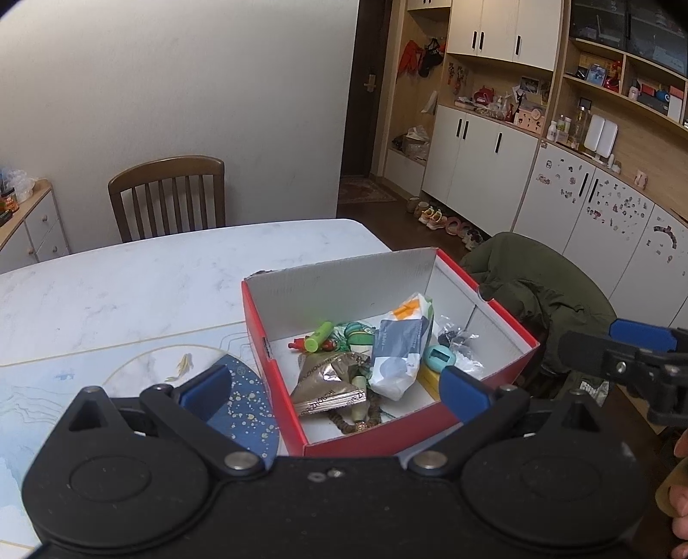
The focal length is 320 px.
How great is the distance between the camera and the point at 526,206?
173.5 centimetres

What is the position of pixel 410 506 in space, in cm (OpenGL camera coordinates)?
(1.3, -3.8, -4.7)

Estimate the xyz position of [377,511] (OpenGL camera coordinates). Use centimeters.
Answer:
(0.7, -3.8, -4.7)

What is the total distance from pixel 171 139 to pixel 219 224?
404 mm

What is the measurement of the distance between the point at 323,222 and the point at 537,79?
2.199m

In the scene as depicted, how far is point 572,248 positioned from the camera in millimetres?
1494

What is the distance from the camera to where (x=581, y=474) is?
0.137 feet

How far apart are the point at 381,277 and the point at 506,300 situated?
481 mm

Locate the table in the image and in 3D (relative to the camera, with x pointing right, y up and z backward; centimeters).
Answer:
(150, 280), at (-33.1, 2.4, -49.8)

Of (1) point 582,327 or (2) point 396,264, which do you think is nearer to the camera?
(2) point 396,264

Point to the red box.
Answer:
(508, 365)

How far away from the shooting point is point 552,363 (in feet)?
2.088

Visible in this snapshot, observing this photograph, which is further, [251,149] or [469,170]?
[469,170]

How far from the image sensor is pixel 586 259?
141.3 cm

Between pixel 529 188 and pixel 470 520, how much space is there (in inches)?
83.99

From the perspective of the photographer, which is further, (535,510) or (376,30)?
(376,30)

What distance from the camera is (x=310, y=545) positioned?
0.128 feet

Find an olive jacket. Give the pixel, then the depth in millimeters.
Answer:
[533,297], 695 millimeters

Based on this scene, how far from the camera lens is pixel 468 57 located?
5.911 ft

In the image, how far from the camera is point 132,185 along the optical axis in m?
0.936
